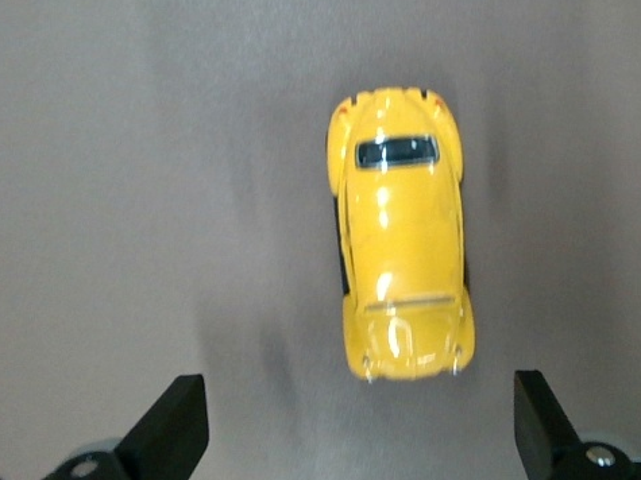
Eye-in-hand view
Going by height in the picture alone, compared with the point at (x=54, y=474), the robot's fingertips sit higher.
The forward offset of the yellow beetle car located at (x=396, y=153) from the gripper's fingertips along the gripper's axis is 1.2 centimeters.
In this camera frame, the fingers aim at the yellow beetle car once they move up.
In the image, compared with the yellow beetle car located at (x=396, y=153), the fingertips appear lower.
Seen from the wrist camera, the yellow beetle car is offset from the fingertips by 1.1 centimeters to the right.
